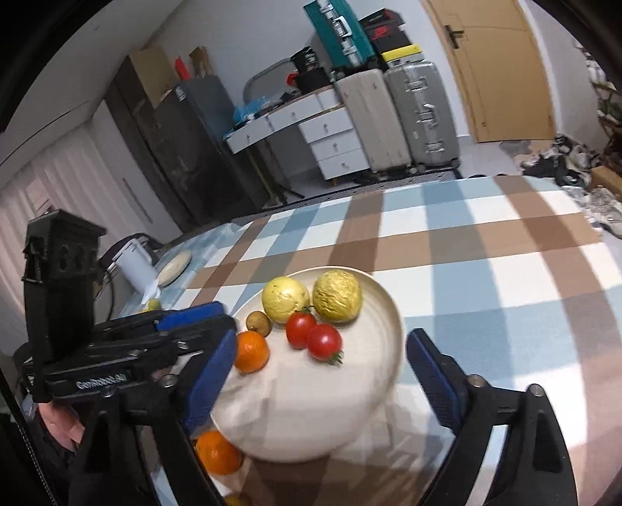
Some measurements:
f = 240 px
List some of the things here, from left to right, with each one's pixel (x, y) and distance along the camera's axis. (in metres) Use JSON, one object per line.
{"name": "white pitcher", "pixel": [133, 260], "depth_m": 0.837}
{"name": "white plate", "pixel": [174, 268], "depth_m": 0.819}
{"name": "yellow wrinkled fruit", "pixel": [282, 296], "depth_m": 0.225}
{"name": "white plate", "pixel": [297, 408], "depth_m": 0.174}
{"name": "red cherry tomato", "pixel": [297, 327], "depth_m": 0.208}
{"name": "red cherry tomato", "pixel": [324, 342], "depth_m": 0.186}
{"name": "yellow wrinkled fruit", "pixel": [337, 296], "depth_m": 0.199}
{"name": "silver suitcase", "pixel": [367, 100], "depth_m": 1.195}
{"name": "silver suitcase", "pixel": [417, 89], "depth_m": 1.039}

